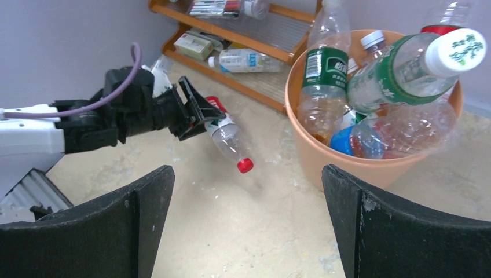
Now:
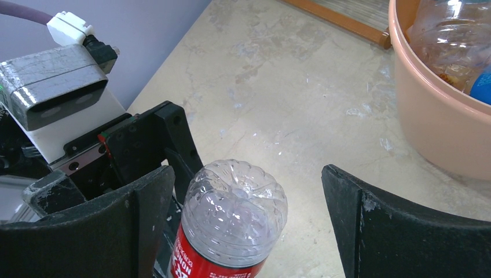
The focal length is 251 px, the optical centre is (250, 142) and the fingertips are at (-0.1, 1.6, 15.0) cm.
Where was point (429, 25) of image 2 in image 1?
[306, 109]
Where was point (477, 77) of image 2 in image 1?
[332, 136]
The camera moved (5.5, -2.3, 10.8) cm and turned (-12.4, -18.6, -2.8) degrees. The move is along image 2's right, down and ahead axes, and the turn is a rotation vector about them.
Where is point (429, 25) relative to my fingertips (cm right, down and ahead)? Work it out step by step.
Match in image 1: (306, 109)
Lens distortion: too large to triangulate
Depth by eye ≈ 19.0 cm
Right of the camera ≈ 13.9 cm
Down from the camera ≈ -9.0 cm
From the fingertips = (right, down, depth) − fingertips = (13.9, -9.0, 19.0) − (-0.1, 1.6, 15.0) = (14.0, -10.6, 4.0) cm
Between the fingers? no
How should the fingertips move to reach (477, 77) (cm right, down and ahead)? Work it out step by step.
Match in image 1: (332, 136)
Lens distortion: small, but the shift is too small to rely on once the turn is undone
Depth by eye ≈ 19.1 cm
Right of the camera ≈ 17.6 cm
Down from the camera ≈ -5.0 cm
From the fingertips = (right, down, depth) − fingertips = (17.6, -5.0, 19.1) − (-0.1, 1.6, 15.0) = (17.7, -6.6, 4.1) cm
Between the fingers? no
